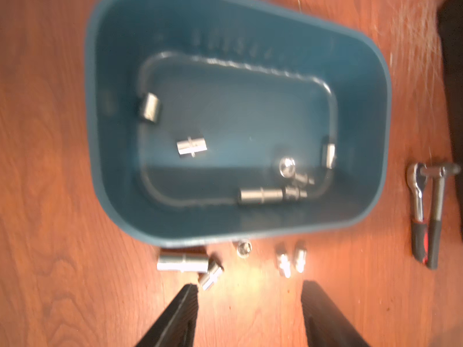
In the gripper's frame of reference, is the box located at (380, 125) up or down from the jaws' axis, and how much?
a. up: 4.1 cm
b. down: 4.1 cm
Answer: a. up: 4.1 cm
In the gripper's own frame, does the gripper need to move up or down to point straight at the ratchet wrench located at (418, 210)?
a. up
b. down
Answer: b. down
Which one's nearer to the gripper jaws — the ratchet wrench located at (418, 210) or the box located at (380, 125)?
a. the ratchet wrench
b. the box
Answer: b. the box
